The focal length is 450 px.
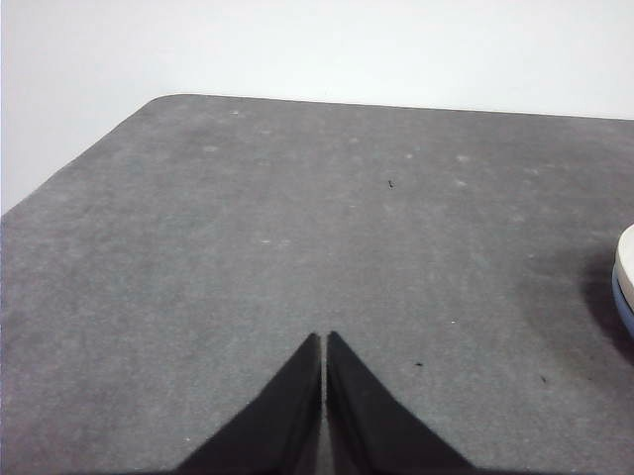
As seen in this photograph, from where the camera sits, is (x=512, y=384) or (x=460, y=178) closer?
(x=512, y=384)

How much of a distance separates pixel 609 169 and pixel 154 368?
540mm

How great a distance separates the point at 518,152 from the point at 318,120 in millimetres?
270

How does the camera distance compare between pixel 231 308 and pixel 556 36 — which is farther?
pixel 556 36

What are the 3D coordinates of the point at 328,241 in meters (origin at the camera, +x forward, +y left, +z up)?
(0.378, -0.003, -0.003)

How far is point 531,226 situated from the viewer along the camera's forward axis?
41.6 cm

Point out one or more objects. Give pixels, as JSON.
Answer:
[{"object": "white plate", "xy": [626, 265]}]

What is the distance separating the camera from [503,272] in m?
0.353

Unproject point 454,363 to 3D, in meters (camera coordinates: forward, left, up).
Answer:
(0.272, -0.078, -0.076)

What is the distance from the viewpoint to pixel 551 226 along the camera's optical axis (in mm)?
418

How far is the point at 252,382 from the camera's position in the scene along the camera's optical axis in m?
0.253

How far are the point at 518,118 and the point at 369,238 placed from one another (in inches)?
17.09

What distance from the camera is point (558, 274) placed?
1.162 ft

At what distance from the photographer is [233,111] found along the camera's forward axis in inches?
25.80

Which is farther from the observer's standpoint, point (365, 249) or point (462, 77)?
point (462, 77)

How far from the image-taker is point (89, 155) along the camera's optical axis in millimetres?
501

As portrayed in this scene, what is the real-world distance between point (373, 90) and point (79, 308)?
1.744ft

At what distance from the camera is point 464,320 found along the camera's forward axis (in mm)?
305
